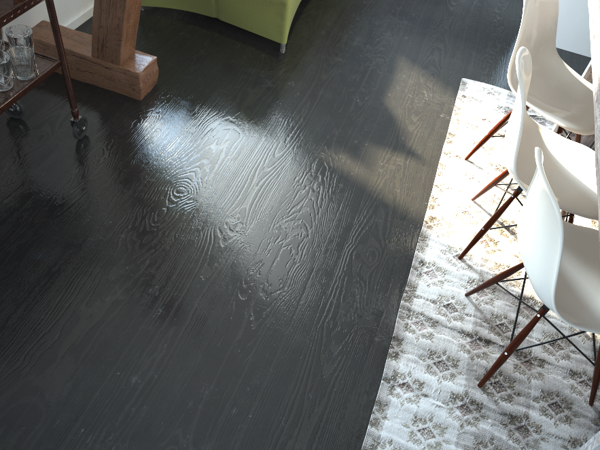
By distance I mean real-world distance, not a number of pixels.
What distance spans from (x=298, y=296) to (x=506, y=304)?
2.65ft

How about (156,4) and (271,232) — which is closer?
(271,232)

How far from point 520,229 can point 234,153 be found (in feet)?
4.38

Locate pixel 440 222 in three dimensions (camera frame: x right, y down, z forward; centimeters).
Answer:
(60, -1, 259)

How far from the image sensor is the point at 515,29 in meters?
4.01

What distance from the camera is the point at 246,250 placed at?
232cm

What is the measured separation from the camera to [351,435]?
1867 mm

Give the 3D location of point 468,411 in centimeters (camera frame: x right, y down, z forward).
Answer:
(55, 61, 198)

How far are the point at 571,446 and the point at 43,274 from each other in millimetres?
1851

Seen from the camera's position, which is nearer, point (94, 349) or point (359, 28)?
point (94, 349)

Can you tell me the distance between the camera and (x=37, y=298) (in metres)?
2.03

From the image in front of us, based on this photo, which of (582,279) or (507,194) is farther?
(507,194)

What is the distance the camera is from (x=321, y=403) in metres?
1.92

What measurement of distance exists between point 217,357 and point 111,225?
702mm

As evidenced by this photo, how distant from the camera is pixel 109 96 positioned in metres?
2.85

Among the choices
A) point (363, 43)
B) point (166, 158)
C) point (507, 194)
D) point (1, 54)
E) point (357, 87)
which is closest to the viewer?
point (1, 54)

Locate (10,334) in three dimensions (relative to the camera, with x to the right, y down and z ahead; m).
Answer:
(-0.93, 0.35, 1.92)

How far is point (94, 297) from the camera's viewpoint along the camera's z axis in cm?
207

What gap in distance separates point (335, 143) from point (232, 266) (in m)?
0.92

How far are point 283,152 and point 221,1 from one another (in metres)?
1.11

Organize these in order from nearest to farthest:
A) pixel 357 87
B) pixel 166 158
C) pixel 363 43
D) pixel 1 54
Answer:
pixel 1 54 < pixel 166 158 < pixel 357 87 < pixel 363 43

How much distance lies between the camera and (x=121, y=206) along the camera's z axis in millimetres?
2376

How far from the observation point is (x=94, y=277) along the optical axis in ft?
6.97
